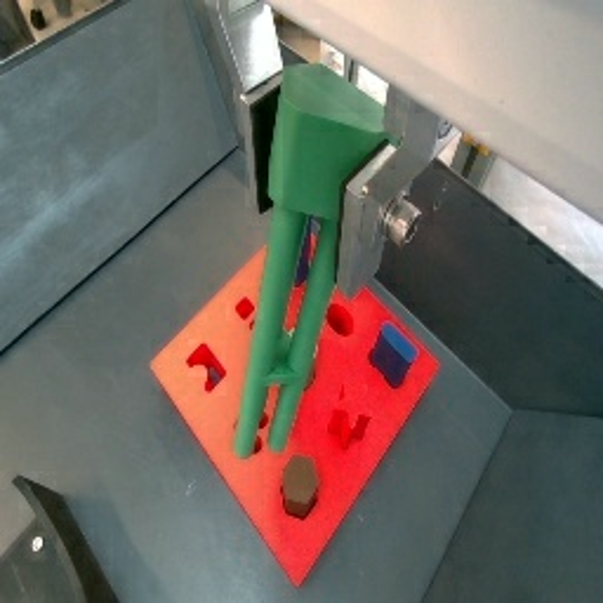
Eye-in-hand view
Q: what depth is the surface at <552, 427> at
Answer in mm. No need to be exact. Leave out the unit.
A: 396
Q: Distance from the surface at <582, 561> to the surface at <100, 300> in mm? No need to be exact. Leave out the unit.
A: 561
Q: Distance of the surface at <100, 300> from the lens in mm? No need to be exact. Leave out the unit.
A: 492
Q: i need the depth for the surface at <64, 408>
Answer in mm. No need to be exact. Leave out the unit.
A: 433
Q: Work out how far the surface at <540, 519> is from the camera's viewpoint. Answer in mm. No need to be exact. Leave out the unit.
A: 345
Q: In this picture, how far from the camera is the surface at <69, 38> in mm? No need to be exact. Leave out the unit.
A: 482
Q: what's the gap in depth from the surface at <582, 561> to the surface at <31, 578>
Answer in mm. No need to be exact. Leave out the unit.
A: 53
